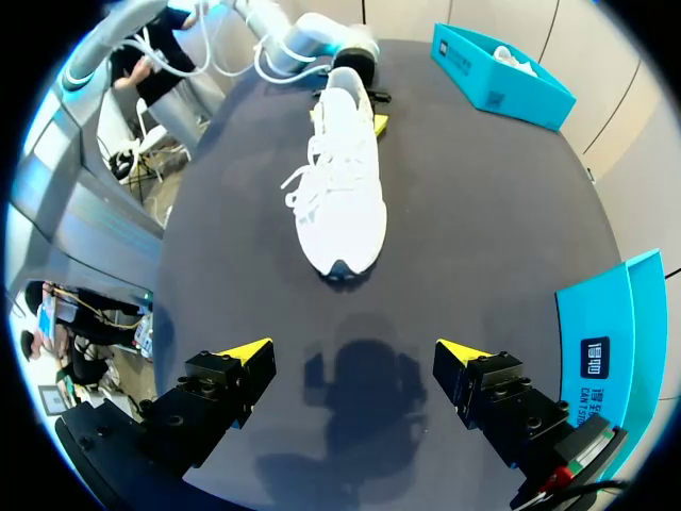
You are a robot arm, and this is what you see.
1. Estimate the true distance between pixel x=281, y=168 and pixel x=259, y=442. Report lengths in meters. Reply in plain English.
Around 0.399 m.
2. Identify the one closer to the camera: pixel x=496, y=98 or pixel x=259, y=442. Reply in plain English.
Pixel x=259, y=442.
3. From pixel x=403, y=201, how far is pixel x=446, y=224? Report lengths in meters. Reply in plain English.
Estimated: 0.064 m.
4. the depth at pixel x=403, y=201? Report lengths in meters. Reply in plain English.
0.289 m from the camera.
